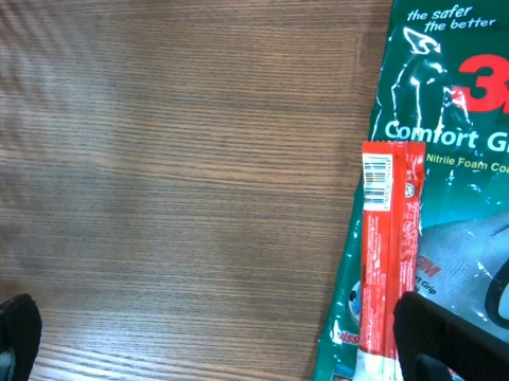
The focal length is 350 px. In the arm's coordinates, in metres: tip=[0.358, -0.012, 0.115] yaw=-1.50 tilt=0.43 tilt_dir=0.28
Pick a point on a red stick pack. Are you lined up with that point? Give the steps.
Red stick pack: at (393, 176)
Spot straight below the gripper: (236, 237)
Gap right in the picture ≈ 0.088 m
Gap up in the picture ≈ 0.040 m
Picture right, in the arm's axes = (cos(yaw), sin(yaw)) = (cos(-1.50), sin(-1.50)) = (0.071, -0.997)
Picture up, in the arm's axes = (-sin(yaw), cos(yaw)) = (0.997, 0.071)
Move = gap right × picture right + gap up × picture up = 0.088 × (0.071, -0.997) + 0.040 × (0.997, 0.071) = (0.046, -0.085) m
Target = tip + move = (0.358, -0.012) + (0.046, -0.085) = (0.404, -0.097) m
Length of the move = √(0.046² + (-0.085)²) = 0.097 m
Lined up (within 0.02 m)? 0.097 ≥ 0.02, so no
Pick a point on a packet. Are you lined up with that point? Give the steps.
Packet: at (467, 93)
Spot straight below the gripper: (236, 237)
Gap right in the picture ≈ 0.122 m
Gap up in the picture ≈ 0.085 m
Picture right, in the arm's axes = (cos(yaw), sin(yaw)) = (cos(-1.50), sin(-1.50)) = (0.071, -0.997)
Picture up, in the arm's axes = (-sin(yaw), cos(yaw)) = (0.997, 0.071)
Move = gap right × picture right + gap up × picture up = 0.122 × (0.071, -0.997) + 0.085 × (0.997, 0.071) = (0.093, -0.116) m
Target = tip + move = (0.358, -0.012) + (0.093, -0.116) = (0.451, -0.128) m
Length of the move = √(0.093² + (-0.116)²) = 0.149 m
Lined up (within 0.02 m)? 0.149 ≥ 0.02, so no
